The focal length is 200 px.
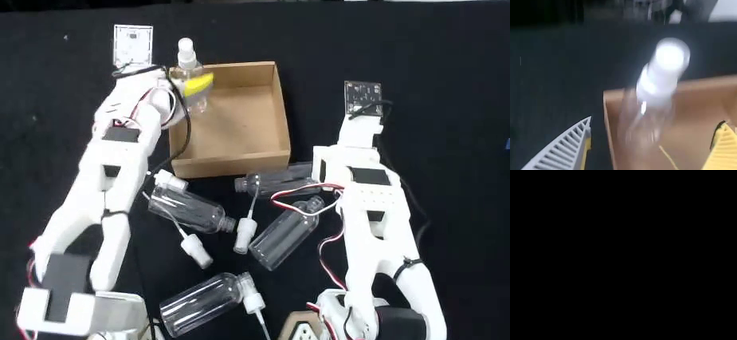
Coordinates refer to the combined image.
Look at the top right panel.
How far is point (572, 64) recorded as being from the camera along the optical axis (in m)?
0.28

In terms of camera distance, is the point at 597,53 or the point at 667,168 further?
the point at 597,53

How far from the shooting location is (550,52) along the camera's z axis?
11.49 inches

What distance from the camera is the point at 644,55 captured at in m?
0.30

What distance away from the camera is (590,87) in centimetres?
26.2

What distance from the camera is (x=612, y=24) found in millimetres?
337

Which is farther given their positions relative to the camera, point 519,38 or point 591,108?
point 519,38

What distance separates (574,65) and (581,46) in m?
0.04

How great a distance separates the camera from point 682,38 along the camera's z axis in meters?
0.33

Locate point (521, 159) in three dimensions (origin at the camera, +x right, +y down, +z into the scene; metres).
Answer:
(-0.107, 0.078, 0.205)

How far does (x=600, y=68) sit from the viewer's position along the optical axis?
0.922 feet

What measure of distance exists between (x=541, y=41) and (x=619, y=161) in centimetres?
21.2

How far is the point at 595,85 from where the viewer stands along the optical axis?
26.3cm

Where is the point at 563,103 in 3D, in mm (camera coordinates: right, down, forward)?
(-75, 22, 246)

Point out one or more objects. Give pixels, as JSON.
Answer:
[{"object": "capped bottle", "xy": [655, 96]}, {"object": "cardboard box", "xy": [609, 131]}]

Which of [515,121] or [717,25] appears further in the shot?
[717,25]

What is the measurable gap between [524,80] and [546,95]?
0.131 feet
